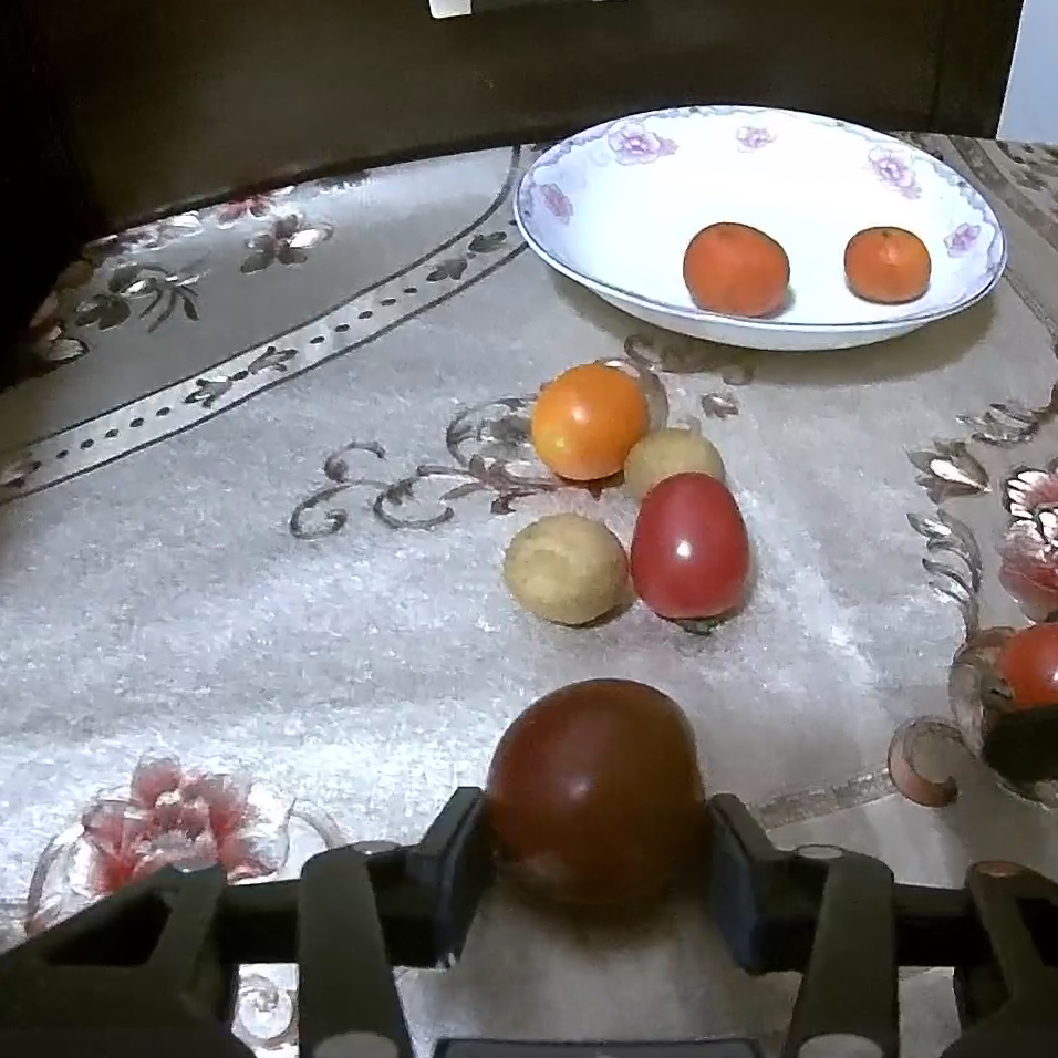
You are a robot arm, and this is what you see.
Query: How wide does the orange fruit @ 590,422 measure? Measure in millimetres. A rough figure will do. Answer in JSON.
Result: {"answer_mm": 33}
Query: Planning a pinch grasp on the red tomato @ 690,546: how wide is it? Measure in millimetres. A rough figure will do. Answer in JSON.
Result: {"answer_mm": 28}
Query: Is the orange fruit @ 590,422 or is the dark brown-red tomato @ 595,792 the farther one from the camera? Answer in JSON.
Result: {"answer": "orange fruit"}
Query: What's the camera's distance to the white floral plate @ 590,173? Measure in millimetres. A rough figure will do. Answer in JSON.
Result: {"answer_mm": 302}
